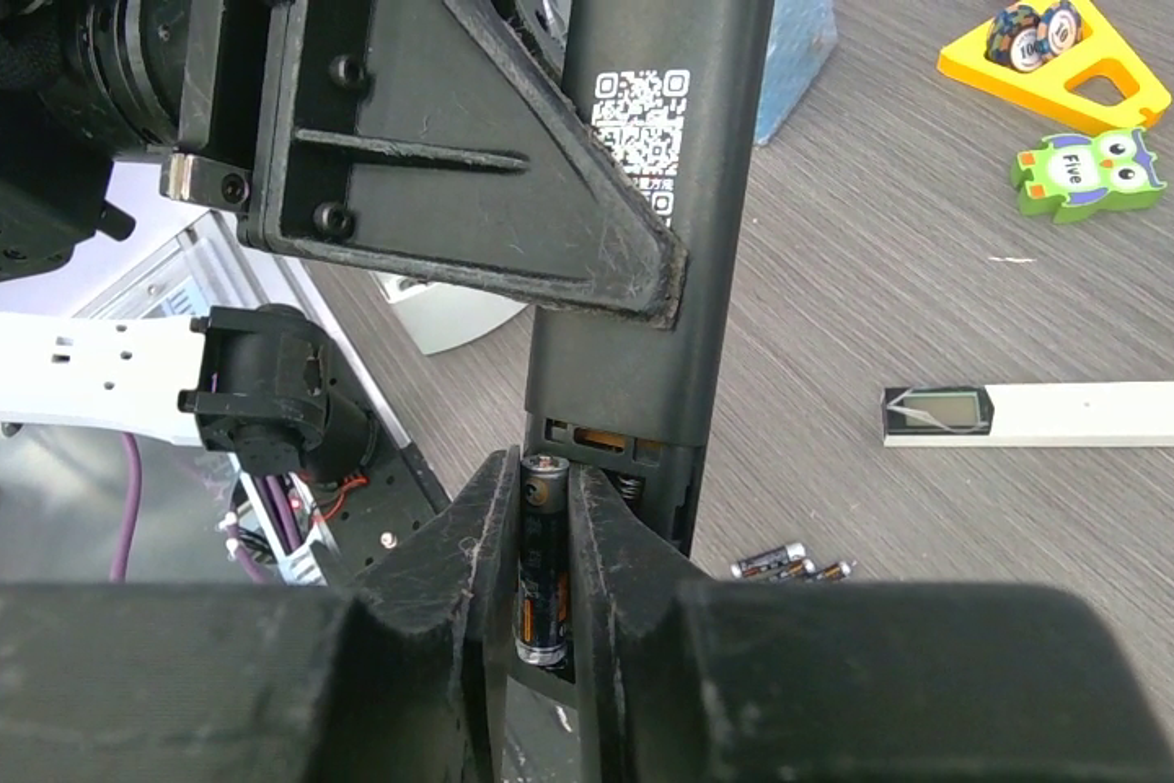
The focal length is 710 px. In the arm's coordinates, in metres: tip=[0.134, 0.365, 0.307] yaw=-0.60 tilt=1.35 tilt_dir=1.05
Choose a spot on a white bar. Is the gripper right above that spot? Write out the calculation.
White bar: pixel (1049, 415)
Going straight down, the gripper lands at: (542, 473)
Error right in the picture ≈ 0.192 m
Error up in the picture ≈ 0.104 m
Picture right, in the arm's axes = (cos(yaw), sin(yaw)) = (cos(-0.60), sin(-0.60)) = (0.825, -0.565)
Picture up, in the arm's axes = (-sin(yaw), cos(yaw)) = (0.565, 0.825)
Move = error right * picture right + error up * picture up = 0.192 * (0.825, -0.565) + 0.104 * (0.565, 0.825) = (0.217, -0.023) m
New position = tip + move = (0.134, 0.365) + (0.217, -0.023) = (0.351, 0.342) m
Distance to move = sqrt(0.217^2 + (-0.023)^2) = 0.218 m
Lined up (within 0.02 m)? 0.218 >= 0.02, so no
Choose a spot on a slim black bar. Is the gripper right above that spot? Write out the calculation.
Slim black bar: pixel (622, 376)
Going straight down, the gripper lands at: (542, 473)
Error right in the picture ≈ 0.022 m
Error up in the picture ≈ 0.011 m
Picture right, in the arm's axes = (cos(yaw), sin(yaw)) = (cos(-0.60), sin(-0.60)) = (0.825, -0.565)
Picture up, in the arm's axes = (-sin(yaw), cos(yaw)) = (0.565, 0.825)
Move = error right * picture right + error up * picture up = 0.022 * (0.825, -0.565) + 0.011 * (0.565, 0.825) = (0.024, -0.003) m
New position = tip + move = (0.134, 0.365) + (0.024, -0.003) = (0.158, 0.362) m
Distance to move = sqrt(0.024^2 + (-0.003)^2) = 0.024 m
Lined up (within 0.02 m)? 0.024 >= 0.02, so no
